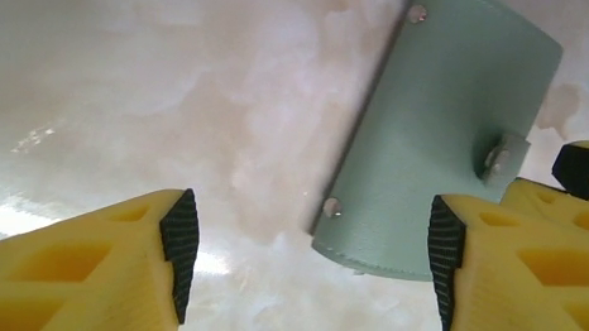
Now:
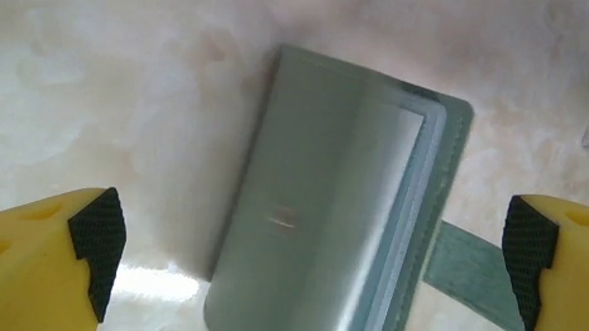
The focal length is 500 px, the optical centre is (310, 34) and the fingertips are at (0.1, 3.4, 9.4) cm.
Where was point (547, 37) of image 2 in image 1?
out of view
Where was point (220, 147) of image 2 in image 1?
[335, 109]
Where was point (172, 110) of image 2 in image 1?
[290, 64]
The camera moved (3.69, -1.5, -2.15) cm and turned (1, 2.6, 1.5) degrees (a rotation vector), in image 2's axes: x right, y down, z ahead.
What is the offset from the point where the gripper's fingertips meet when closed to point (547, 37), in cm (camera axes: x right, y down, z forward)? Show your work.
Same point in image 1: out of view, so can't triangulate
Estimated depth ≈ 31.3 cm
Right of the camera ≈ 15.0 cm
Down from the camera ≈ 0.2 cm
From the fingertips = (right, down, depth) - fingertips = (15.0, 0.2, 31.3) - (0.1, 3.4, 9.4) = (14.9, -3.2, 21.9) cm
Would closing now pinch that exact spot? no
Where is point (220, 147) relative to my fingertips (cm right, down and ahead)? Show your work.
Same point in image 1: (335, 109)
Lens distortion: small
Without the rotation = (335, 109) rotated by (-1, -2.6, -1.5) degrees = (314, 117)
Parallax in x = 314 - 220 = 94 px
Pixels from centre = 314 - 310 = 4 px
Depth = (focal length · move right - pixels from centre · move ahead) / parallax = (500 · 3.69 - 4 · (-2.15)) / 94 = (1845 - (-8.6)) / 94 = 1853.6 / 94 = 19.7 cm
Right of the camera = (x - centre x) · depth / focal length = (220 - 310) · 19.7 / 500 = -3.5 cm
Down from the camera = (y - centre y) · depth / focal length = (147 - 34) · 19.7 / 500 = 4.5 cm
From the fingertips = (right, down, depth) - fingertips = (-3.5, 4.5, 19.7) - (0.1, 3.4, 9.4) = (-3.6, 1.1, 10.3) cm
Would closing now pinch that exact spot? no
